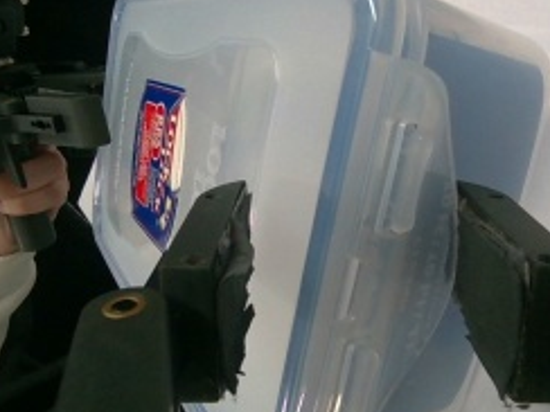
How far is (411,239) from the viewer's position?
85 millimetres

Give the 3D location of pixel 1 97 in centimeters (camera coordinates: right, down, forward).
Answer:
(-13.2, -5.3, 24.5)

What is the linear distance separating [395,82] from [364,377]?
0.05 m

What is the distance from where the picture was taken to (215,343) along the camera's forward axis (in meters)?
0.07

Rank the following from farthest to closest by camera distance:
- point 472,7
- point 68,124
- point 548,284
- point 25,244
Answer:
1. point 25,244
2. point 68,124
3. point 472,7
4. point 548,284

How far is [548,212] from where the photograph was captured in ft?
0.45

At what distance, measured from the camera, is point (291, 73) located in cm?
9.6

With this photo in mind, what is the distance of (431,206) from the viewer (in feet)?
0.28

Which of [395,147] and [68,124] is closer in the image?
[395,147]

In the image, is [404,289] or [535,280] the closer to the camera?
[535,280]

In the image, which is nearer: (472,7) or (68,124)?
(472,7)

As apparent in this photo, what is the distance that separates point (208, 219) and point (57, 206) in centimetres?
27.3

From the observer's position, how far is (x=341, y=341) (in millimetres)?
84

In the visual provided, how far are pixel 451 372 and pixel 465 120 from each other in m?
0.07

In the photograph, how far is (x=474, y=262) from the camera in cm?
8.2

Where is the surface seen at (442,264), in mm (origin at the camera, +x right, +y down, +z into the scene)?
(32, 11, 92)

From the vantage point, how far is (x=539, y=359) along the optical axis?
6.9 centimetres

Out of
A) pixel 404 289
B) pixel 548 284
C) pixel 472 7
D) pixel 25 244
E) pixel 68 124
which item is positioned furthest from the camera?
pixel 25 244

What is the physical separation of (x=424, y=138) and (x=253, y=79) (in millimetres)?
51

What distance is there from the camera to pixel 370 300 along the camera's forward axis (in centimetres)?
8.4

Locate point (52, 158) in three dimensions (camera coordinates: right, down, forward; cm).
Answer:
(-13.6, -2.9, 30.9)
